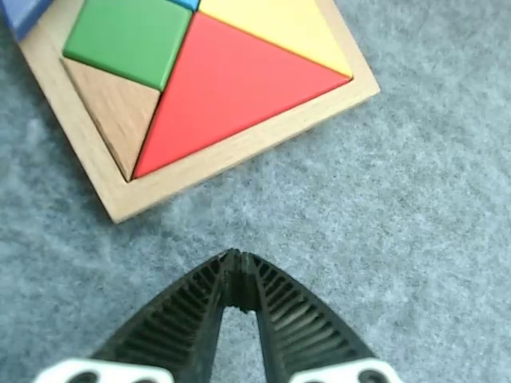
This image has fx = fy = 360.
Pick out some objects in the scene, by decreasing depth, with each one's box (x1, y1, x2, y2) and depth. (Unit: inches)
- yellow block: [200, 0, 352, 77], 5.9 in
- red triangle block: [134, 13, 350, 178], 5.4 in
- green square block: [63, 0, 192, 91], 5.1 in
- wooden puzzle tray: [10, 0, 379, 223], 5.1 in
- brown wooden triangle block: [62, 58, 160, 181], 5.0 in

